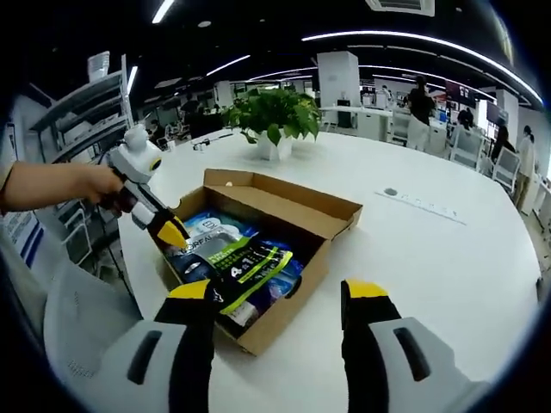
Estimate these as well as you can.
**Question:** Any idea how far pixel (169, 137) is from pixel (346, 110)? Use feet.
**Answer:** 16.3 feet

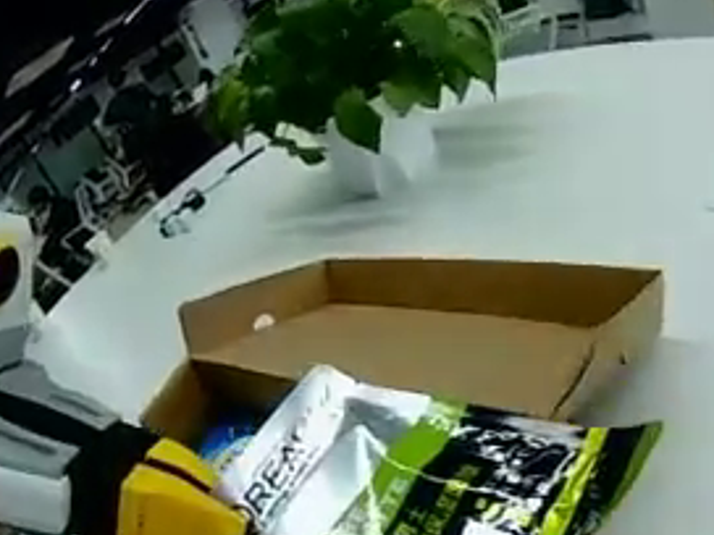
**Question:** Any idea how far pixel (542, 300) is from pixel (563, 475)? Use feet.
**Answer:** 0.7 feet

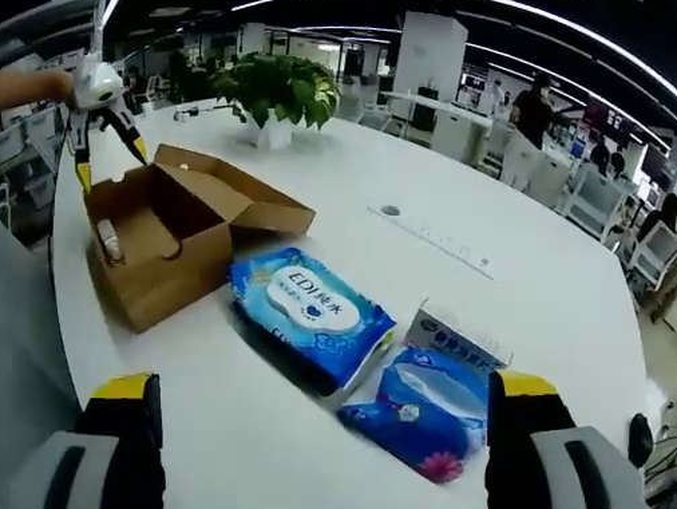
**Question:** Any idea how far pixel (440, 371) is from pixel (256, 394)? Use feet.
**Answer:** 0.6 feet

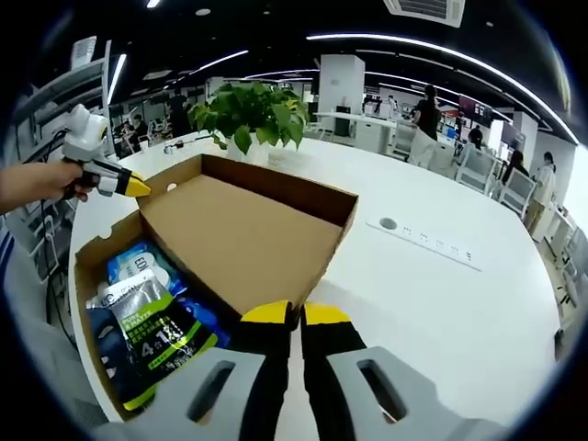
**Question:** Any idea how far pixel (366, 290) is from pixel (351, 160)? Use feet.
**Answer:** 2.0 feet

